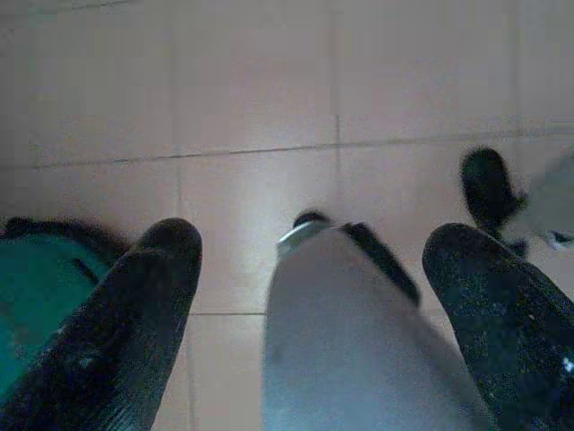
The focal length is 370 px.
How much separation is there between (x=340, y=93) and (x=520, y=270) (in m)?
0.569

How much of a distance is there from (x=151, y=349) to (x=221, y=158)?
0.584 metres

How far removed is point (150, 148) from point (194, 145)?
0.273 ft

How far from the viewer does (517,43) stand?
1.828 feet

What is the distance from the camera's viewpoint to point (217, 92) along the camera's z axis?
625mm

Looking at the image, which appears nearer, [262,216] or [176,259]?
[176,259]

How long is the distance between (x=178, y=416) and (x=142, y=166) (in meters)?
0.479

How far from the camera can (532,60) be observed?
1.827ft

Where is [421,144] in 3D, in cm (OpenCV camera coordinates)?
(21.8, -11.4, 59.5)

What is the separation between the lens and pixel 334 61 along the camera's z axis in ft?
1.959

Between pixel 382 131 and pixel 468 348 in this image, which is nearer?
pixel 468 348

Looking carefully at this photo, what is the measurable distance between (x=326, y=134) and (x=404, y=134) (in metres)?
0.126

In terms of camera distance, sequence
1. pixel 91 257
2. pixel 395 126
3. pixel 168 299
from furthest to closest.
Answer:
1. pixel 395 126
2. pixel 91 257
3. pixel 168 299

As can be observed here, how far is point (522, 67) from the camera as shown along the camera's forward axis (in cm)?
56.0

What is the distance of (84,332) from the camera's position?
5.8cm

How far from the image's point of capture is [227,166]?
63.1 centimetres

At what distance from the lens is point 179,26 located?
627 mm

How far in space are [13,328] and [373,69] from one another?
0.607m

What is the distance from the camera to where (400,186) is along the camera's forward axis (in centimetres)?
60.8

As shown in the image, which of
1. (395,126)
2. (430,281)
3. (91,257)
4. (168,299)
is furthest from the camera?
(395,126)

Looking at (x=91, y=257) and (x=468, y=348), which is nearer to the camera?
(x=468, y=348)

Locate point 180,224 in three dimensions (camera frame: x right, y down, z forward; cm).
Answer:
(-2.9, 0.3, 9.6)

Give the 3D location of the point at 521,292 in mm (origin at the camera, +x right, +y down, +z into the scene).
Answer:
(44, 15, 68)
